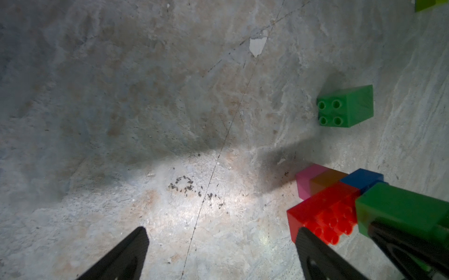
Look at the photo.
**After spinning the image a half circle, would the green brick at pixel x=345, y=107 lie right or left of centre?**
left

**If a printed copy of the photo were rotated by 180 degrees once, where would the long red studded plastic brick at pixel x=325, y=213 be, right or left?**
left

**Pushing it toward the image centre, which direction does the green brick at pixel x=345, y=107 go: left or right?**
left

